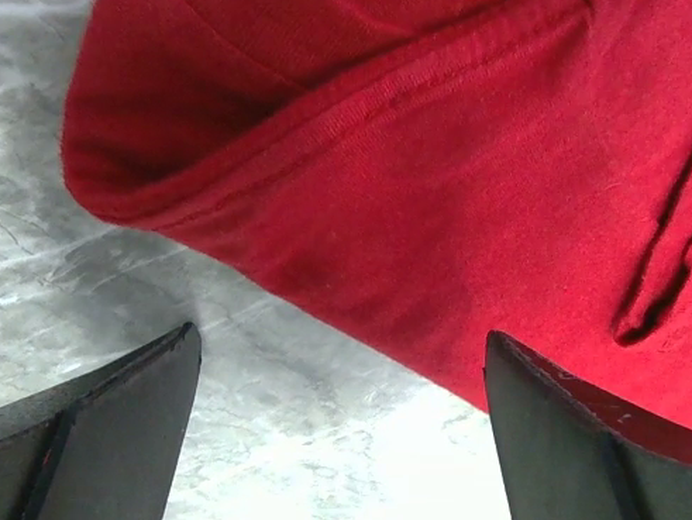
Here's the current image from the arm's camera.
How do pixel (557, 378) and pixel (629, 261) compare, which is closer to the camera?
Pixel (557, 378)
From pixel (79, 406), how far is pixel (629, 261)? A rough figure will do.
0.16 meters
In this picture, how far from the camera is pixel (530, 296)? A rough figure will do.
0.17 meters
the depth at pixel (79, 406)? A rough figure will do.
0.09 meters
Looking at this photo, what's the depth of pixel (440, 283)? A rough figure will do.
0.16 meters
How far does the camera sit from pixel (137, 62)? A rough figure will do.
0.10 meters
